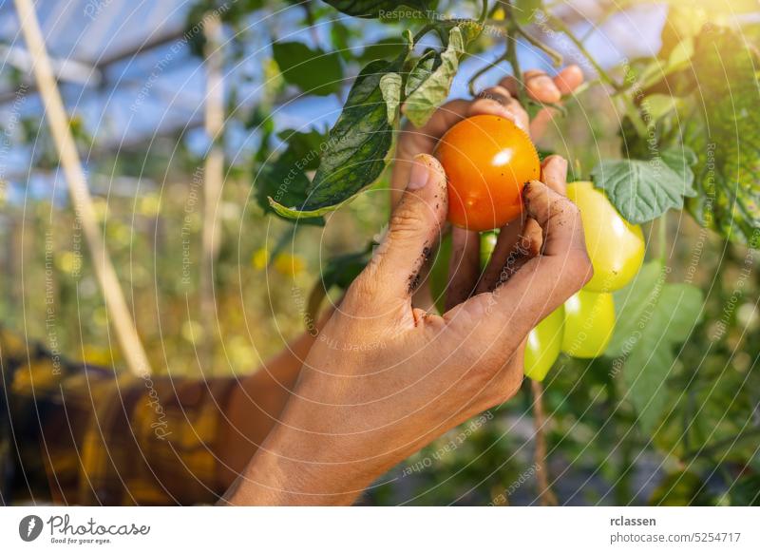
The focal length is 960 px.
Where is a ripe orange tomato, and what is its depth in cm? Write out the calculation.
Position in the image: (486, 170)
Edge pixels: (481, 230), (492, 115)
Size in the image = sqrt((492 - 481)**2 + (230 - 115)**2) = 116 px
Real size ~ 5.5 cm
Depth = focal length * real size / size in the image = 960 * 5.5 / 116 = 45.5 cm
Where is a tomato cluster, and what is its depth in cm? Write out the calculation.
Position in the image: (499, 200)
Edge pixels: (455, 124), (611, 337)
Size in the image = sqrt((611 - 455)**2 + (337 - 124)**2) = 264 px
Real size ~ 13.0 cm
Depth = focal length * real size / size in the image = 960 * 13.0 / 264 = 47.3 cm
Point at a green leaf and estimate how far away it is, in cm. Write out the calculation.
Position in the image: (651, 336)
Edge pixels: (641, 426), (658, 264)
Size in the image = sqrt((658 - 641)**2 + (426 - 264)**2) = 163 px
Real size ~ 9.4 cm
Depth = focal length * real size / size in the image = 960 * 9.4 / 163 = 55.4 cm
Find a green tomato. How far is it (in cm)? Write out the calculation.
Position in the image: (607, 238)
Edge pixels: (584, 181), (624, 285)
Size in the image = sqrt((624 - 584)**2 + (285 - 181)**2) = 111 px
Real size ~ 5.5 cm
Depth = focal length * real size / size in the image = 960 * 5.5 / 111 = 47.6 cm
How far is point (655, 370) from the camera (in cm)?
55.8
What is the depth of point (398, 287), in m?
0.47
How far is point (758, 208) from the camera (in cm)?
51.7
